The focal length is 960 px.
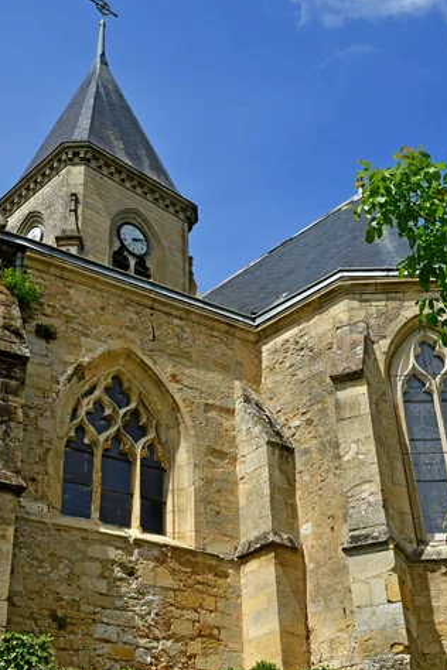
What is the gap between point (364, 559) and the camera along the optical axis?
10024mm

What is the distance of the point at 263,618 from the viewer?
1033 cm

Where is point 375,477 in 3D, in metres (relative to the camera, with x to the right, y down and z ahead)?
(1.66, 1.55, 10.55)

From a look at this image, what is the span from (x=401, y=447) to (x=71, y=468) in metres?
3.83

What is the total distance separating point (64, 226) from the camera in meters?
18.7

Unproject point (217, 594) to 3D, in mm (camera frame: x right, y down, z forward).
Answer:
(-71, 2844, 10603)

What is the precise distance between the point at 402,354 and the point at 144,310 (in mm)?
3248

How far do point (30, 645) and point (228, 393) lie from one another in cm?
552

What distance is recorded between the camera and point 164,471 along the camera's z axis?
11.4 meters

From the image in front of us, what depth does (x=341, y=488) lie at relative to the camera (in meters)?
10.8

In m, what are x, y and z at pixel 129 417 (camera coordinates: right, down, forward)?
(-1.11, 0.98, 11.36)

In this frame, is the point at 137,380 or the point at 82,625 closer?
the point at 82,625

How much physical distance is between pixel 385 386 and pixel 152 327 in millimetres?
2946

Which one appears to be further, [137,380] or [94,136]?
[94,136]

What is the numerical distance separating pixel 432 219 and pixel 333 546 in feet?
13.9

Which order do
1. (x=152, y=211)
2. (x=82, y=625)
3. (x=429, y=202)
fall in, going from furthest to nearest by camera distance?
(x=152, y=211), (x=82, y=625), (x=429, y=202)

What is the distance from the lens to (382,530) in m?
10.1

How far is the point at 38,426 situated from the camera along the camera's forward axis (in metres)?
10.3

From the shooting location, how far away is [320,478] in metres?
11.1

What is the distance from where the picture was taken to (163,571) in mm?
10375

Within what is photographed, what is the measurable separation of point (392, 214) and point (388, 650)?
171 inches

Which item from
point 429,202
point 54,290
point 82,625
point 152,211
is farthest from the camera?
point 152,211

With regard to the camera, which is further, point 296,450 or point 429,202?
point 296,450
